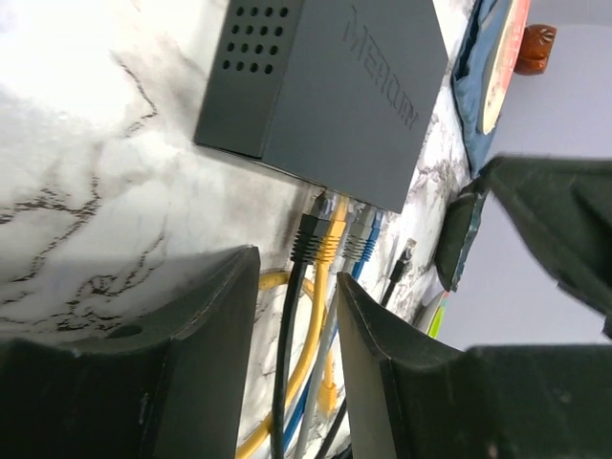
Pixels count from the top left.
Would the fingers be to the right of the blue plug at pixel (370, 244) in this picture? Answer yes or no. no
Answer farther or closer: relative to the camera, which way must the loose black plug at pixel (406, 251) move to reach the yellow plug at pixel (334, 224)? closer
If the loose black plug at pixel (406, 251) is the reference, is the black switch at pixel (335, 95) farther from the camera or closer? closer
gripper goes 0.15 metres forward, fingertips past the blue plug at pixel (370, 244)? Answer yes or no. yes
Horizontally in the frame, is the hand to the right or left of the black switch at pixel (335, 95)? left
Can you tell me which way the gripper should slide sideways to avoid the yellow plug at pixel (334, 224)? left
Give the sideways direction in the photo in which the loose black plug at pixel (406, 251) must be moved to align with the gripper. left
